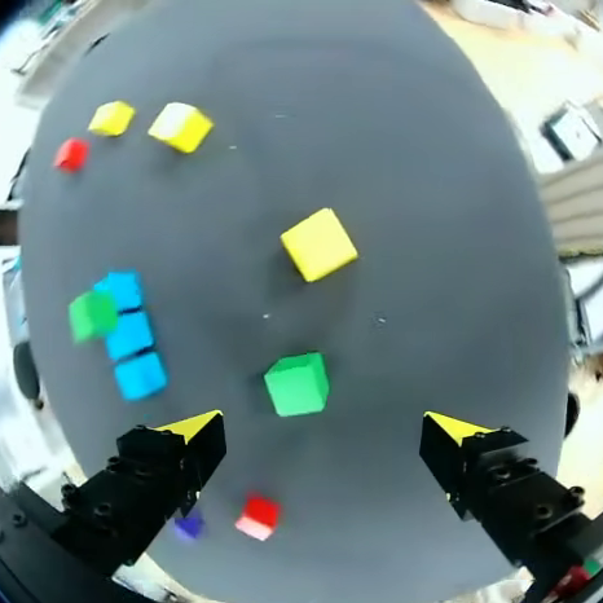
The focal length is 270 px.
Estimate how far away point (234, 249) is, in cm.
17.9
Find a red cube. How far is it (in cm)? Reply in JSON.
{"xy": [259, 519], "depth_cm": 18.5}
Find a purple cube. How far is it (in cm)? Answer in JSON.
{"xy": [189, 524], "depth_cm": 21.7}
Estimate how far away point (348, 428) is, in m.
0.186
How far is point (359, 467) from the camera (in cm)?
19.0
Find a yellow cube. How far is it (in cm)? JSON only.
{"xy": [318, 245], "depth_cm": 14.0}
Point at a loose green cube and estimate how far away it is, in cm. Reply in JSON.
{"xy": [298, 383], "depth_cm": 15.4}
